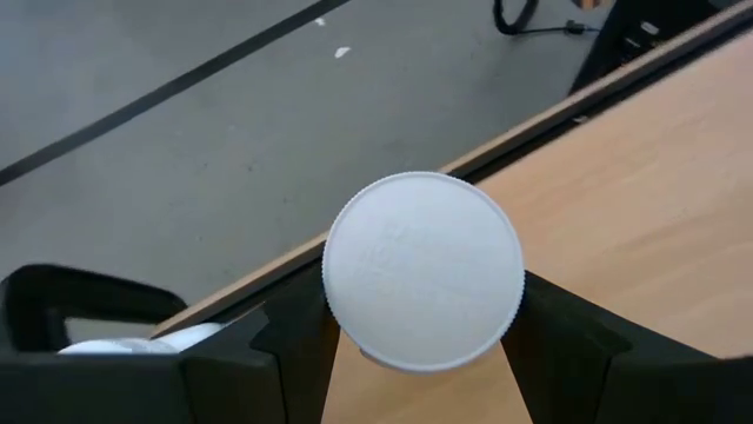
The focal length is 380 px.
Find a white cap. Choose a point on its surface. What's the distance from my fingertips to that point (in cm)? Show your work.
Where the fingertips would meet: pixel (415, 282), depth ≈ 11.0 cm
White cap: pixel (424, 271), depth ≈ 8.1 cm
Ahead = object depth - fingertip depth = 8.1 - 11.0 = -2.9 cm
Right of the fingertips ≈ -0.1 cm
Down from the fingertips ≈ -0.7 cm
Distance = sqrt(ahead^2 + right^2 + down^2) = sqrt((-2.9)^2 + (-0.1)^2 + (-0.7)^2) = 3.0 cm
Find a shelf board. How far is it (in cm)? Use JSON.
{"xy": [660, 199], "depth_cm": 15.6}
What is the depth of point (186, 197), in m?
1.25
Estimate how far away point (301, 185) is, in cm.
120.8
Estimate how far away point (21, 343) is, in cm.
18.0
